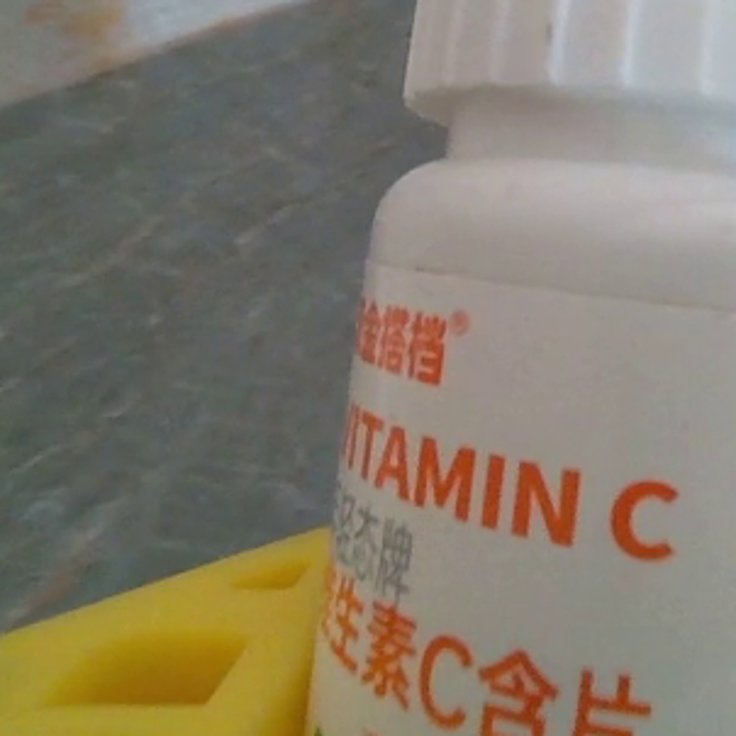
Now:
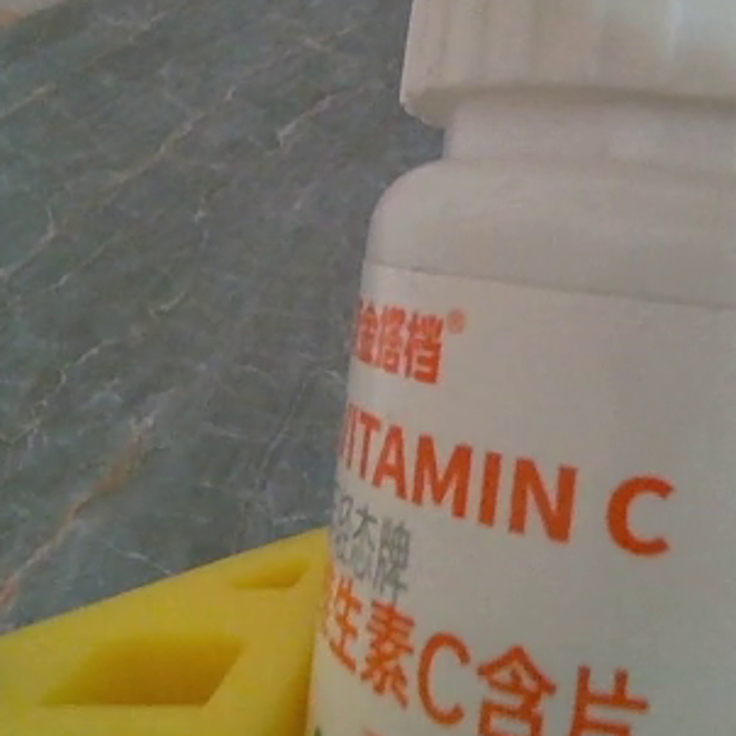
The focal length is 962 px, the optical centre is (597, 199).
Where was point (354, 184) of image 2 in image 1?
[311, 293]
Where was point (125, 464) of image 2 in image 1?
[66, 577]
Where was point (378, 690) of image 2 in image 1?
moved
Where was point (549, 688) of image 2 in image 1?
moved
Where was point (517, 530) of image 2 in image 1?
moved
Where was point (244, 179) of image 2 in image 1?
[201, 285]
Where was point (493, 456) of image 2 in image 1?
moved
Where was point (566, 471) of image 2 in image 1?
moved
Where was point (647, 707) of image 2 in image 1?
moved
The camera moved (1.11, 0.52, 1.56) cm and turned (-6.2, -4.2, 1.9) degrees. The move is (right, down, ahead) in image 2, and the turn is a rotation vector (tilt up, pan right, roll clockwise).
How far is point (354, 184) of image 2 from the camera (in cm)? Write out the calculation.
Same point in image 1: (311, 293)
Lens distortion: small
Without the rotation = (311, 293) rotated by (6.2, 4.2, -1.9) degrees = (389, 196)
Disparity in x = 389 - 354 = 35 px
Pixels from centre = 389 - 597 = -208 px
Depth = (focal length × move right - pixels from centre × move ahead) / disparity = (962 × 1.11 - (-208) × 1.56) / 35 = (1067.82 - (-324.48)) / 35 = 1392.3 / 35 = 39.8 cm
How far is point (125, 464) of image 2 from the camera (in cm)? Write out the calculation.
Same point in image 1: (66, 577)
Lens distortion: small
Without the rotation = (66, 577) rotated by (6.2, 4.2, -1.9) degrees = (181, 465)
Disparity in x = 181 - 125 = 56 px
Pixels from centre = 181 - 597 = -416 px
Depth = (focal length × move right - pixels from centre × move ahead) / disparity = (962 × 1.11 - (-416) × 1.56) / 56 = (1067.82 - (-648.96)) / 56 = 1716.78 / 56 = 30.7 cm
